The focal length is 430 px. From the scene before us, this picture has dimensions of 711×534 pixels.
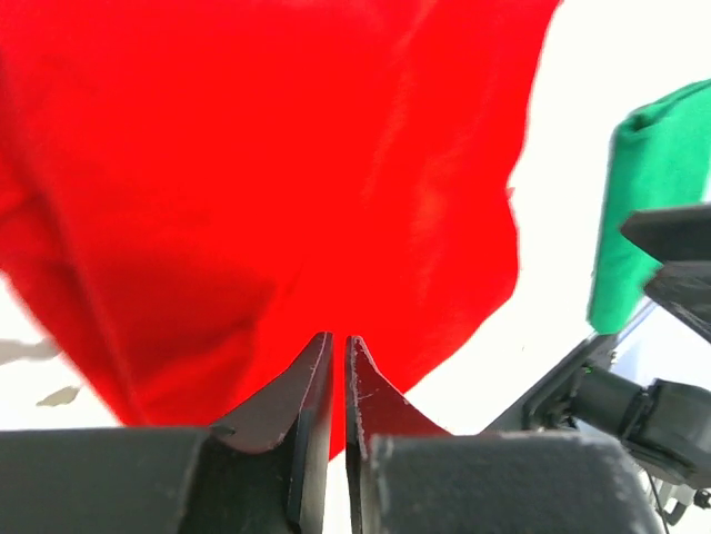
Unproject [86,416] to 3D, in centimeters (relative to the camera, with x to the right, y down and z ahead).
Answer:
(-10.0, 5.3, 15.5)

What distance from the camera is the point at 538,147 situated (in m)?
0.297

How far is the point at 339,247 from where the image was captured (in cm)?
18.9

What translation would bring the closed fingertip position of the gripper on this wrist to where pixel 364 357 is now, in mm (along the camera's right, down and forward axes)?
(9, -1, -32)

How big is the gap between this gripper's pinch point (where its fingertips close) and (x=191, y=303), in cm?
5.3

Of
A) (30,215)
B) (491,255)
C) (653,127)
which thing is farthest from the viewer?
(653,127)

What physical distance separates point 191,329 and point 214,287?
0.68 inches

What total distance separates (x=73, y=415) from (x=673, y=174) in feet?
1.667

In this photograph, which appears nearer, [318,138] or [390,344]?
[318,138]

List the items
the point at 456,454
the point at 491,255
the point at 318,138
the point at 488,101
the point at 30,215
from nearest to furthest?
the point at 456,454
the point at 30,215
the point at 318,138
the point at 488,101
the point at 491,255

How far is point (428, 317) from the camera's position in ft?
0.794

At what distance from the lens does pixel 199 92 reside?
0.132 metres

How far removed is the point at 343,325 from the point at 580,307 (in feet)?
1.113

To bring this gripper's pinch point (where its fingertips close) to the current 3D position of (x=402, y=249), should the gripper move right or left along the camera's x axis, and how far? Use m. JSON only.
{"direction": "right", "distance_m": 0.028}

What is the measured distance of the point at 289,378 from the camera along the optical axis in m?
0.100

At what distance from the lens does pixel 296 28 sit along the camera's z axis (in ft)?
0.477

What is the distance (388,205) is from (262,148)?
0.222 ft

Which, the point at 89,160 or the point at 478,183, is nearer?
the point at 89,160

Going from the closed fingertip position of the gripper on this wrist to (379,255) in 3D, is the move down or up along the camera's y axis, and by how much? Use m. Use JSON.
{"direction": "up", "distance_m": 0.032}

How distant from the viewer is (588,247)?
16.19 inches

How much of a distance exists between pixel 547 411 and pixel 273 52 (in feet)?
1.420

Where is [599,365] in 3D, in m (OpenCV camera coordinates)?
(0.283, 0.113, 0.514)

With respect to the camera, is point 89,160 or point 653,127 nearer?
point 89,160

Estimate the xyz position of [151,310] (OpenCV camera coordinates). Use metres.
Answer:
(-0.070, 0.013, 0.143)

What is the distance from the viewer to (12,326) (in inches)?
5.20

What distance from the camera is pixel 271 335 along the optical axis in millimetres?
179

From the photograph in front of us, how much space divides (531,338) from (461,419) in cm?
10.3
